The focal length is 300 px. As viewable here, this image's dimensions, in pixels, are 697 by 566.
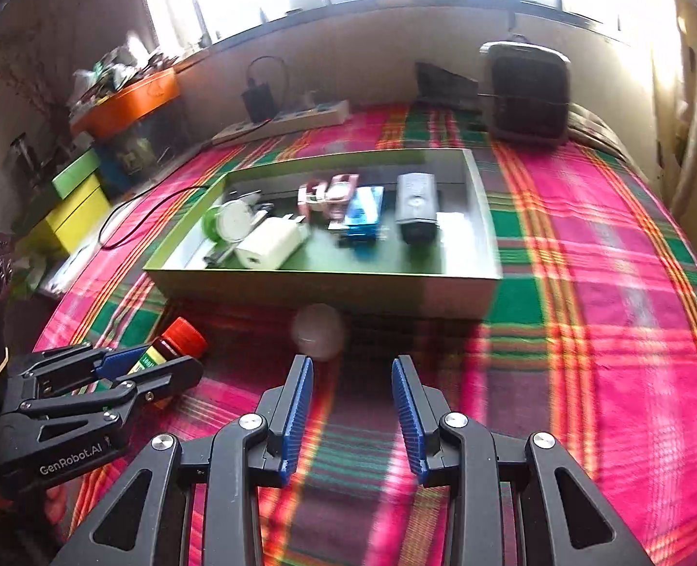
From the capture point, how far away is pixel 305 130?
0.44 m

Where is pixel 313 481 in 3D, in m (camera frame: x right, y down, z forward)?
(-0.016, 0.091, 0.114)

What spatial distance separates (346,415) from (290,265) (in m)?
0.12

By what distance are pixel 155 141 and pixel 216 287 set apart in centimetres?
55.8

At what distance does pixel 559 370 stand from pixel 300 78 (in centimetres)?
60.0

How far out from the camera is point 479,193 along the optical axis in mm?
179

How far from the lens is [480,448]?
0.06m

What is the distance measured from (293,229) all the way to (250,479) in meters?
0.18

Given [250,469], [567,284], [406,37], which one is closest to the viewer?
[250,469]

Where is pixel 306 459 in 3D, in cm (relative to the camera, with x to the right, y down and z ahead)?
(-2.0, 8.3, 12.2)

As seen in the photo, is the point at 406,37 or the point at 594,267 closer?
the point at 594,267

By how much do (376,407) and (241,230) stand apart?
17.5 centimetres

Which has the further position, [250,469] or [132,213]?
[132,213]

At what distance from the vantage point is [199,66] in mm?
470

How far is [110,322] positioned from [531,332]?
339 millimetres

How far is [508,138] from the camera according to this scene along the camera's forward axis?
0.30 m

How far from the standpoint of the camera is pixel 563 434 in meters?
0.10

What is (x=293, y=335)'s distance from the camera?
153 mm

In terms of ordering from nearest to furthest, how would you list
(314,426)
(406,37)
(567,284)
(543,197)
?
(314,426)
(567,284)
(543,197)
(406,37)

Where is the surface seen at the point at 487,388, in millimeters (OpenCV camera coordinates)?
(68, 52, 129)

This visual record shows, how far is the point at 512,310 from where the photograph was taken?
0.507 feet

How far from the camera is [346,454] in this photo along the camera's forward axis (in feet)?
0.40

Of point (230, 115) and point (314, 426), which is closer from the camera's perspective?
point (314, 426)
